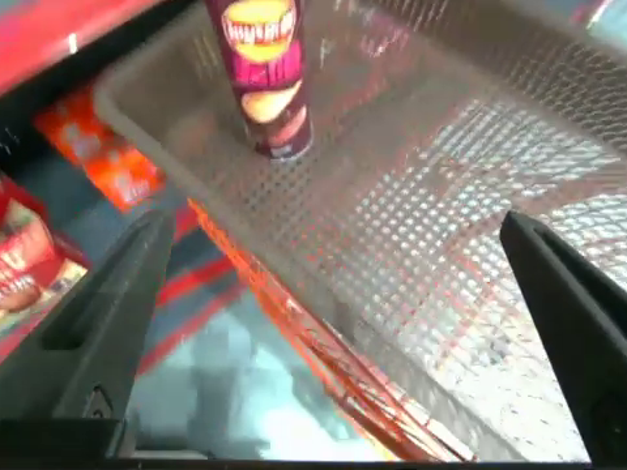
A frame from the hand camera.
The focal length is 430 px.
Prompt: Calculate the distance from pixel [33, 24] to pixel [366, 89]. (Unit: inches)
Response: The vector from pixel [33, 24] to pixel [366, 89] has a length of 12.0 in.

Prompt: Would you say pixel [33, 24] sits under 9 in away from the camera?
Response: no

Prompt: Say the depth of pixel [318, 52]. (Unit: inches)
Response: The distance from the camera to pixel [318, 52] is 18.5 in.

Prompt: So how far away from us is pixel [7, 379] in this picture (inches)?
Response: Pixel [7, 379] appears at a camera distance of 2.6 in.

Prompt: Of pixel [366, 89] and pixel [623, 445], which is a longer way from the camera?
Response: Of pixel [366, 89] and pixel [623, 445], the more remote from the camera is pixel [366, 89].

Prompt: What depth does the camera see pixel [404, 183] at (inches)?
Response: Pixel [404, 183] is at a depth of 16.6 in.

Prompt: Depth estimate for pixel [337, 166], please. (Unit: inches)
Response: The distance between the lens and pixel [337, 166] is 16.9 in.

